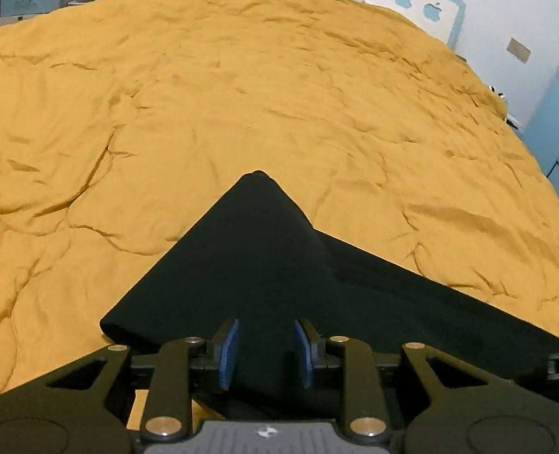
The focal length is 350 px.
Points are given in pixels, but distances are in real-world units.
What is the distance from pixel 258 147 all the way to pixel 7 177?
0.250 m

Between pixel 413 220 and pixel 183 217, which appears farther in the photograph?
pixel 413 220

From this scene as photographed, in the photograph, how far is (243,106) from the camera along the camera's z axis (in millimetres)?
433

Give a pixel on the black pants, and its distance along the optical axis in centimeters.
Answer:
(260, 257), 21.8 centimeters

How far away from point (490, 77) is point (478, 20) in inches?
14.01

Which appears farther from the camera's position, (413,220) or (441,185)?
(441,185)

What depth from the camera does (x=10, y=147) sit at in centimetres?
25.1

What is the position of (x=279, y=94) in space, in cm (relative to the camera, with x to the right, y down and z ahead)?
(0.2, -19.9, 50.0)

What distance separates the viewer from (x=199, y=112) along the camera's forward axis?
393 millimetres

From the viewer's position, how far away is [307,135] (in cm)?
41.7

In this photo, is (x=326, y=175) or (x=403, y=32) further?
(x=403, y=32)

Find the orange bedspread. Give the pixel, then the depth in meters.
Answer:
[172,118], 0.364 meters

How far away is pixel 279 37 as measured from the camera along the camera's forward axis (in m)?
0.858

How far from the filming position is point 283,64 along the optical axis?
2.149 feet

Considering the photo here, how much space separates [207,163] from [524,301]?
0.361 m

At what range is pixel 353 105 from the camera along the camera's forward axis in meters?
0.558

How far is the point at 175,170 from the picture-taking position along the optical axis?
29.6cm

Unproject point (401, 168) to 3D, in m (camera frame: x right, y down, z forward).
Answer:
(0.157, -0.076, 0.426)

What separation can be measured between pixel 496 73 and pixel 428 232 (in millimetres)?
1977
